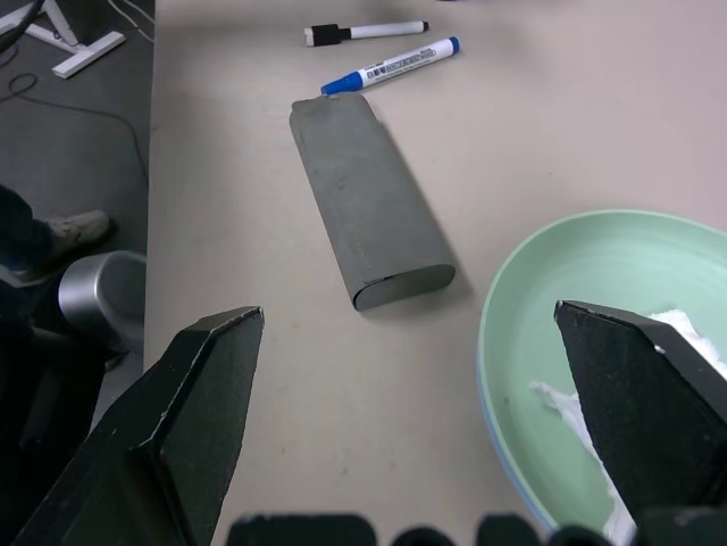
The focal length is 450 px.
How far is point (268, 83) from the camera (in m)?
0.349
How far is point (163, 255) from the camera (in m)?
0.266
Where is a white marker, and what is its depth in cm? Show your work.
Position in the image: (324, 34)
Edges: (306, 37), (428, 23)
Apparent size = √((428 − 306)² + (37 − 23)²) = 123 px
True size ≈ 10.7 cm
Distance = focal length × true size ÷ apparent size = 450 × 10.7 ÷ 123 = 39.1 cm
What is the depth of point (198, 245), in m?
0.270
